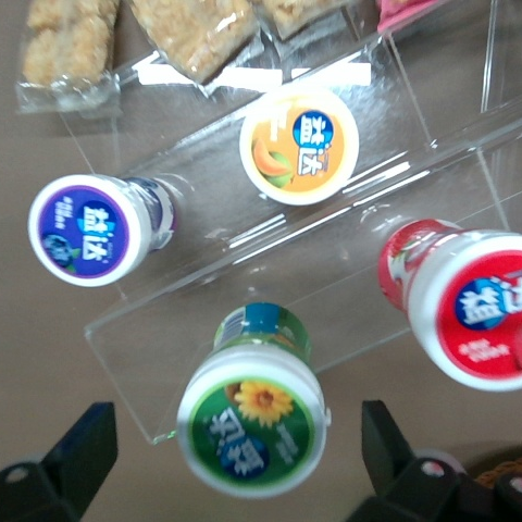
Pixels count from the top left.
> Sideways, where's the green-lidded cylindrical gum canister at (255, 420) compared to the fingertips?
Right: 0.005 metres.
